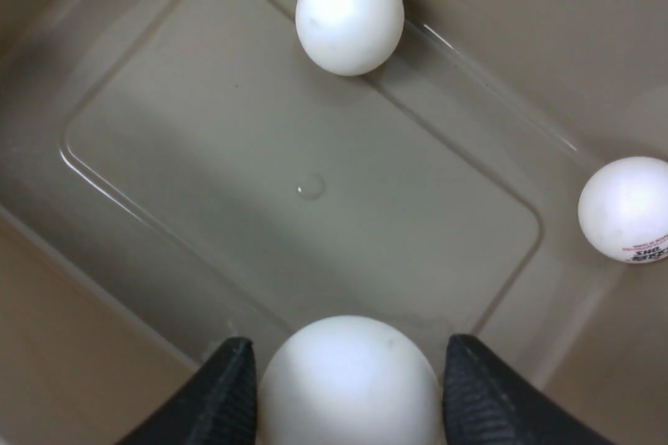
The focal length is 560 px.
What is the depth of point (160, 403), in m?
0.174
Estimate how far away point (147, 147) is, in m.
0.217
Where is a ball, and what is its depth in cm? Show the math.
Location: (638, 199)
Edge pixels: (638, 157), (638, 262)
Size in the image = 262 − 157 = 105 px
True size ≈ 3.9 cm
Distance = focal length × true size / size in the image = 560 × 3.9 / 105 = 20.8 cm
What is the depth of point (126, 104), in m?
0.218
